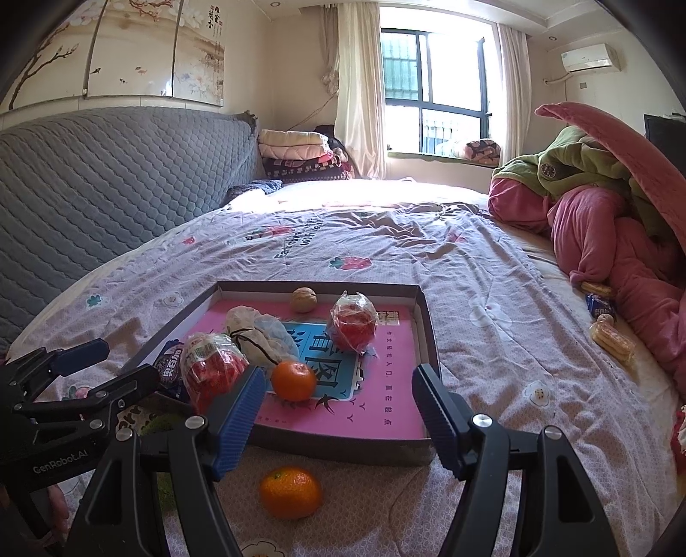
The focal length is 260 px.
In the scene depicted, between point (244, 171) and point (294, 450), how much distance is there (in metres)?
1.643

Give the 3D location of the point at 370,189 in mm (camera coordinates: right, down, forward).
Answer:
(138, -499, 1114)

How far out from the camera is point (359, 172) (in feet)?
7.687

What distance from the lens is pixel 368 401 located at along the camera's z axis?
20.7 cm

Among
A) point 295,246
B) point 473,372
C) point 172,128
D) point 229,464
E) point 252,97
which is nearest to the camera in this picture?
point 229,464

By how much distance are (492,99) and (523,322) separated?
3.558 meters

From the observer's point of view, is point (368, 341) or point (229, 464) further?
point (368, 341)

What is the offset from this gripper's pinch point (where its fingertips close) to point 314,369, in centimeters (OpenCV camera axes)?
(-2.6, 3.1, 11.8)

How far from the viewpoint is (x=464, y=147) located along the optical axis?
7.377ft

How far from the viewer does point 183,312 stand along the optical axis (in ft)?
1.004

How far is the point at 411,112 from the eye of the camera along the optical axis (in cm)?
266.9

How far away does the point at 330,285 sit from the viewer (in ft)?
1.157

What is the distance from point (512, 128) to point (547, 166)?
2.268 meters

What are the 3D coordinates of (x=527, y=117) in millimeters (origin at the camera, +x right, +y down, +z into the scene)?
(2040, -1993, 1791)

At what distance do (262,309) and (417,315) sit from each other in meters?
0.204

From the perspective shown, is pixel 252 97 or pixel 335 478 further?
pixel 252 97

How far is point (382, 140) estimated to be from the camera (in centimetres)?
222.9

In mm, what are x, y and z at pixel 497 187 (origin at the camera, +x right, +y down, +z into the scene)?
(568, -404, 762)

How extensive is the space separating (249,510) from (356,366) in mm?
163

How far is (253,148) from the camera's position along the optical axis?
5.002 ft

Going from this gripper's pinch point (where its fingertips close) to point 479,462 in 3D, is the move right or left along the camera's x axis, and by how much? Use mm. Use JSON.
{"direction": "right", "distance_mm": 37}

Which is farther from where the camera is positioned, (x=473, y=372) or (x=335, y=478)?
(x=473, y=372)

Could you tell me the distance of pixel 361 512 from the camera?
0.419ft

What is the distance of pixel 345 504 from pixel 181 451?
0.420 ft

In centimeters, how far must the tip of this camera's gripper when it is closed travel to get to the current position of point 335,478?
9.0

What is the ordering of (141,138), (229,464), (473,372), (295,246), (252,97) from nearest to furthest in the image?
(229,464) < (473,372) < (295,246) < (141,138) < (252,97)

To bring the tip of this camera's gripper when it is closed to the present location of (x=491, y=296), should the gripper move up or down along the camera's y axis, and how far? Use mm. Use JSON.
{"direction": "up", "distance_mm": 42}
